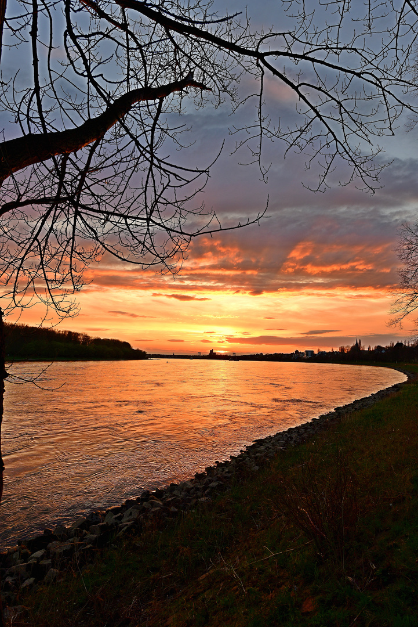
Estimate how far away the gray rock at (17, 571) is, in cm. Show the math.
Endpoints: (6, 571), (27, 571)
Actual size ≈ 30.7 cm
Apparent size = 27 - 6 = 21 px
Focal length ≈ 340 px
Distance from the camera = focal length · actual size / apparent size = 340 · 30.7 / 21 = 497.0 cm
